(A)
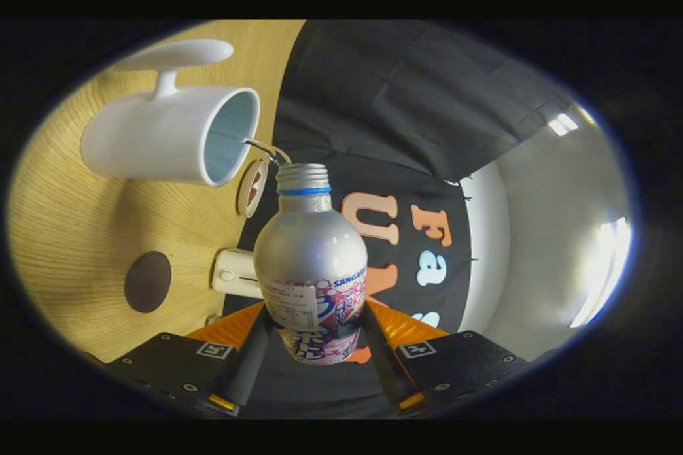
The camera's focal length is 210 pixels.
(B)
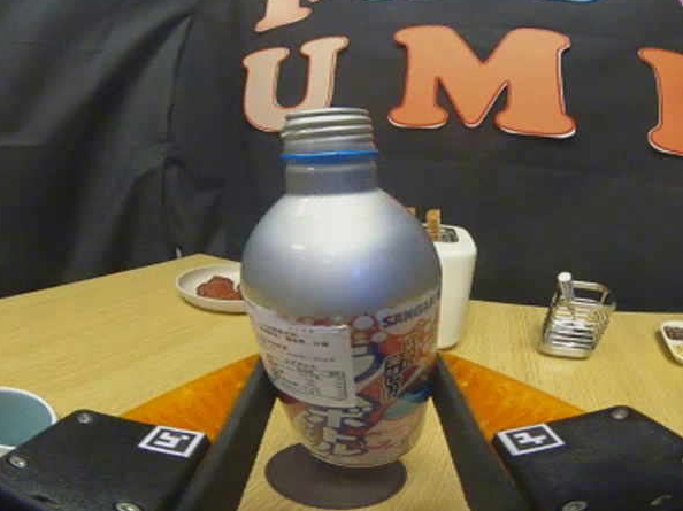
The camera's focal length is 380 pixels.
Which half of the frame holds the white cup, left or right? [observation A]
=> left
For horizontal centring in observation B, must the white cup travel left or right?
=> left
